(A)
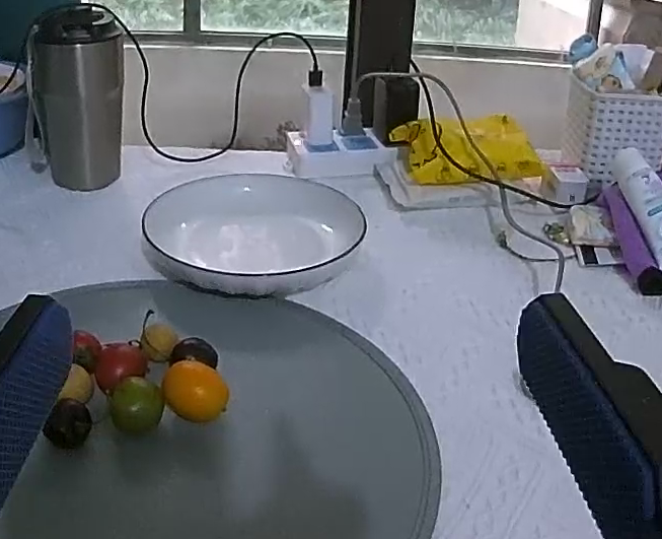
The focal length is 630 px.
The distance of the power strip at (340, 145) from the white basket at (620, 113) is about 0.294m.
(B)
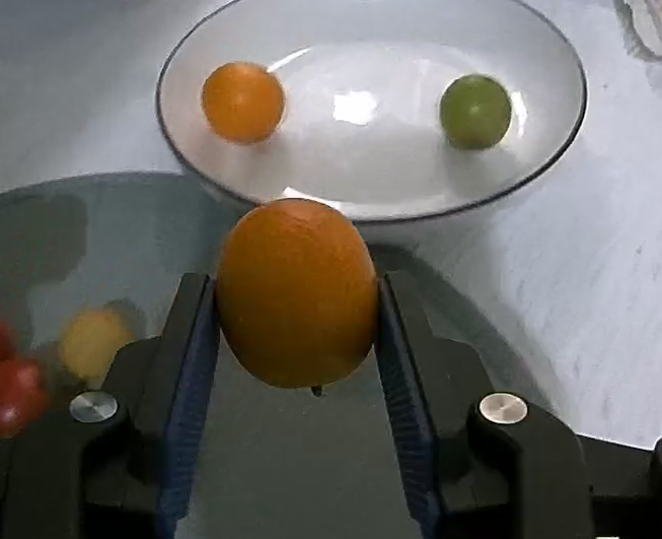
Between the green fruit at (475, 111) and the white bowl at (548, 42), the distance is 0.063m.
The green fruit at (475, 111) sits 0.226m from the camera.
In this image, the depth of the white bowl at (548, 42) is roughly 0.252m.
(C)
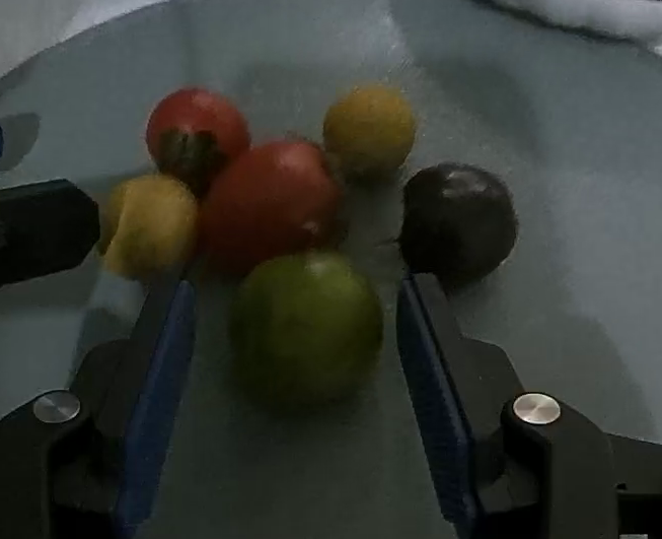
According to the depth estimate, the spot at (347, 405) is 0.136m from the camera.
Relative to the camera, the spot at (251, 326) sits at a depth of 0.117m.
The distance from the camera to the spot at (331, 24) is 0.200m.
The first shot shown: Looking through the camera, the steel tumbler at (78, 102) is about 0.524m away.
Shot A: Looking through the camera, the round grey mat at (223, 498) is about 0.301m away.
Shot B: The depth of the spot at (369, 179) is 0.238m.
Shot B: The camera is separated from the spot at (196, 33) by 0.267m.
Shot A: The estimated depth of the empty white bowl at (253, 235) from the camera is 0.520m.
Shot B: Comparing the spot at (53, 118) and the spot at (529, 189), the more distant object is the spot at (53, 118).
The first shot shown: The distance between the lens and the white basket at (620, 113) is 0.555m.
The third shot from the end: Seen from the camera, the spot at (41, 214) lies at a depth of 0.525m.
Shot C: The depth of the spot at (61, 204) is 0.116m.
